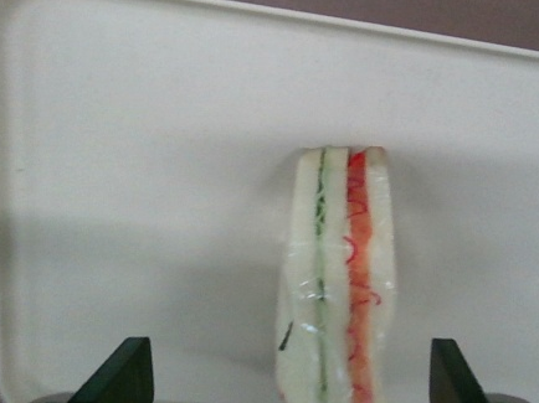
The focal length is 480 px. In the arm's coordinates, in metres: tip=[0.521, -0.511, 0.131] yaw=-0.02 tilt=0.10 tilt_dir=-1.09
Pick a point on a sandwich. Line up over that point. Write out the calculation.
Sandwich: pixel (338, 310)
Going straight down, the gripper lands at: (297, 283)
Offset right in the picture ≈ 0.017 m
Offset up in the picture ≈ -0.010 m
Picture right, in the arm's axes = (cos(yaw), sin(yaw)) = (cos(-0.02), sin(-0.02)) = (1.000, -0.020)
Picture up, in the arm's axes = (-sin(yaw), cos(yaw)) = (0.020, 1.000)
Move = offset right · picture right + offset up · picture up = 0.017 · (1.000, -0.020) + (-0.010) · (0.020, 1.000) = (0.017, -0.010) m
Goal = tip + move = (0.521, -0.511) + (0.017, -0.010) = (0.538, -0.521) m
Length of the move = √(0.017² + (-0.010)²) = 0.01972 m
Lined up before the move (within 0.02 m)? 0.01972 < 0.02, so yes
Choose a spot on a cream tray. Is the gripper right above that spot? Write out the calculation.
Cream tray: pixel (116, 137)
Going straight down, the gripper lands at: (297, 283)
Offset right in the picture ≈ -0.098 m
Offset up in the picture ≈ 0.056 m
Picture right, in the arm's axes = (cos(yaw), sin(yaw)) = (cos(-0.02), sin(-0.02)) = (1.000, -0.020)
Picture up, in the arm's axes = (-sin(yaw), cos(yaw)) = (0.020, 1.000)
Move = offset right · picture right + offset up · picture up = -0.098 · (1.000, -0.020) + 0.056 · (0.020, 1.000) = (-0.097, 0.058) m
Goal = tip + move = (0.521, -0.511) + (-0.097, 0.058) = (0.424, -0.453) m
Length of the move = √((-0.097)² + 0.058²) = 0.113 m
Lined up (within 0.02 m)? 0.113 ≥ 0.02, so no
